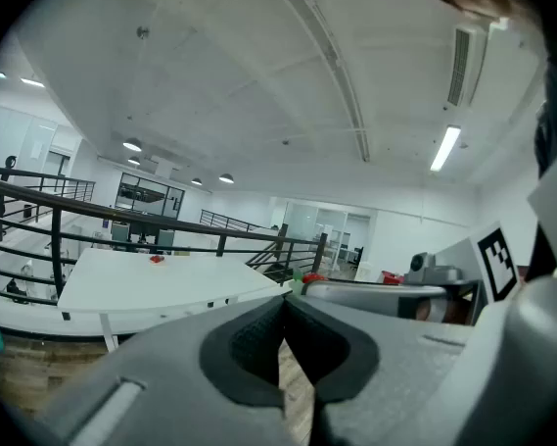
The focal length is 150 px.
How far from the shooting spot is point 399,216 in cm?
300.0

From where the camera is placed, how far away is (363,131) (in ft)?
8.251

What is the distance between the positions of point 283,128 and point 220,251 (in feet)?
12.017

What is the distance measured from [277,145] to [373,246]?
4.120 meters

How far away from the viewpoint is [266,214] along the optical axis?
5726 millimetres

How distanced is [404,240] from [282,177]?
414.0 cm

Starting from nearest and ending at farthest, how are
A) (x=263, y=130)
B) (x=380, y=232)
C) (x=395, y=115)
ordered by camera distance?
1. (x=395, y=115)
2. (x=380, y=232)
3. (x=263, y=130)

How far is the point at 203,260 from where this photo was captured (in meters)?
1.174

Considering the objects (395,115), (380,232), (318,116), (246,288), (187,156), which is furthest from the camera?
(187,156)

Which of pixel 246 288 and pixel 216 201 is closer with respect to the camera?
pixel 246 288

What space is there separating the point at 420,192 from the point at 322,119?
2.918 m

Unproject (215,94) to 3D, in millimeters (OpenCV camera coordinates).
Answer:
(-1503, -3026, 2740)

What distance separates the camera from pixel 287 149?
4.646m

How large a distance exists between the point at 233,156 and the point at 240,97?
10.143 ft

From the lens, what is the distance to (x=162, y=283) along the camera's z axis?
0.647 meters

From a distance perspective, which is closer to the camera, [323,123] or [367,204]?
[323,123]

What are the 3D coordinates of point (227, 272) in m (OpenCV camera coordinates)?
(-0.397, 0.379, 1.093)

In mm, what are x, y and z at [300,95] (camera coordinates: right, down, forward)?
(393, -2477, 2354)

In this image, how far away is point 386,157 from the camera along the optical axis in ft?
10.437

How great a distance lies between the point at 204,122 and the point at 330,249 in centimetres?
630.2

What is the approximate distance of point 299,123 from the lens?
315.3 cm

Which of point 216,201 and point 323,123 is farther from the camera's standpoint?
point 216,201

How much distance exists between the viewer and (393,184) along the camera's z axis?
10.250 ft
